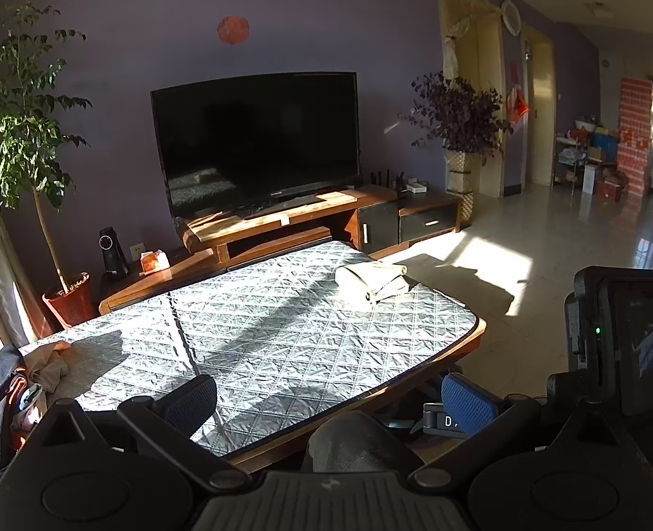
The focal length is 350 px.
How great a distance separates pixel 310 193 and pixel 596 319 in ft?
6.008

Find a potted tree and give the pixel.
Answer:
[21,131]

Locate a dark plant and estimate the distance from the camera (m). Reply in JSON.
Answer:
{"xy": [460, 116], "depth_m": 1.887}

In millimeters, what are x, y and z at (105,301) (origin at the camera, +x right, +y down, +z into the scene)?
(-971, 136, 1307)

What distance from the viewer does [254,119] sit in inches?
60.62

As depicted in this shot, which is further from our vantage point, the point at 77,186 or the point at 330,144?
the point at 330,144

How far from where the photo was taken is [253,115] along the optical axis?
60.05 inches

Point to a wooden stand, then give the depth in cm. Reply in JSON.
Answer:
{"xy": [283, 220], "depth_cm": 164.4}

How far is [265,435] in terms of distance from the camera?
53.6cm

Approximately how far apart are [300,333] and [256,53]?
5.331 feet

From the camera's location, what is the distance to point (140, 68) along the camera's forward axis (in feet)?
4.483

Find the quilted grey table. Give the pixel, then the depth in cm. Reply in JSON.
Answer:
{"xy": [261, 323], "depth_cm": 84.7}

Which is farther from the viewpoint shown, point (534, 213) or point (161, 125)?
point (534, 213)

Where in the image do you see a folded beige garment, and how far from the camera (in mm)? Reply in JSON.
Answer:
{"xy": [372, 281], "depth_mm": 920}

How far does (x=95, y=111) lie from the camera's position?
1.306 meters

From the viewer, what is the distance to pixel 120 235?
5.161 ft

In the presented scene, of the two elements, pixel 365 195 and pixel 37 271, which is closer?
pixel 37 271

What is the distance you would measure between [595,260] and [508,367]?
1.460 metres

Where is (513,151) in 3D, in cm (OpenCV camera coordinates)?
(191.5, -121.8, 310.7)

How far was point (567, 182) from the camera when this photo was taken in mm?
3709

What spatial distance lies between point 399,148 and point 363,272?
1691mm

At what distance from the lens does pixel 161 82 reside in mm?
1459
